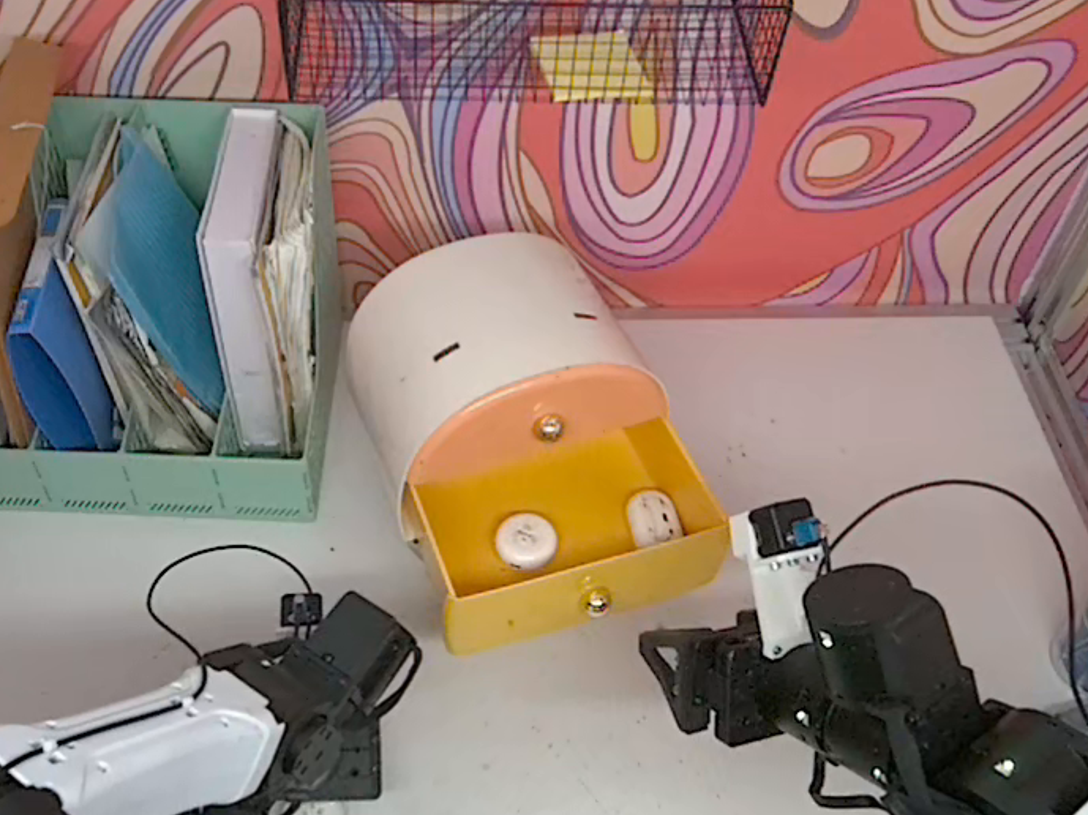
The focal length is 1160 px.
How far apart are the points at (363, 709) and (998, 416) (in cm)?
75.5
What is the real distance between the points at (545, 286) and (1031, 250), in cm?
61.1
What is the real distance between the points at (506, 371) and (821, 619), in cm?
32.6
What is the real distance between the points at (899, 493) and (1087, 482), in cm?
56.1
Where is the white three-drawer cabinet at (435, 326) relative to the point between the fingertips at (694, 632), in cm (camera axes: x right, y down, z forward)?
-18.1, -22.4, 11.7
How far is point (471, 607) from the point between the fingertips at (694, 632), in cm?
15.7
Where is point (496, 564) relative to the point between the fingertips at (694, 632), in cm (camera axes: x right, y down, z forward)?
-13.3, -3.5, 10.4
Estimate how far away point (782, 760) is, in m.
0.71
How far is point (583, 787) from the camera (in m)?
0.91
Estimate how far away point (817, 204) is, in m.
1.17
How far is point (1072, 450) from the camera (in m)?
1.15
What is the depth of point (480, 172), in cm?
113.8
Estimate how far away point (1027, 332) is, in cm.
124.9
